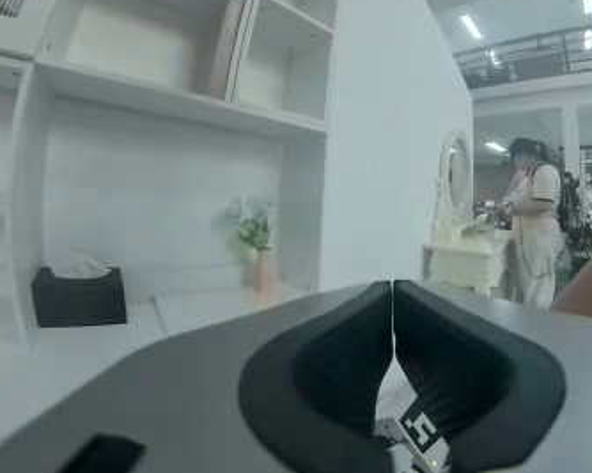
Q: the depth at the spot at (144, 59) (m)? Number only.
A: 0.63
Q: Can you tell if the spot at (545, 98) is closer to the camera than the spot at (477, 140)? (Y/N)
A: Y
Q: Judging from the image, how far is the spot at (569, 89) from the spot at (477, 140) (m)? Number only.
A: 1.88
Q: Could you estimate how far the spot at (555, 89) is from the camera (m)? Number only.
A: 2.22
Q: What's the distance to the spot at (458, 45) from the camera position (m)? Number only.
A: 3.57
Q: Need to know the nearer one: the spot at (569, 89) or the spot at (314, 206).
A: spot at (314, 206)
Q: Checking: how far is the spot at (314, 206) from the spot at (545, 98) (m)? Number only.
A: 4.27
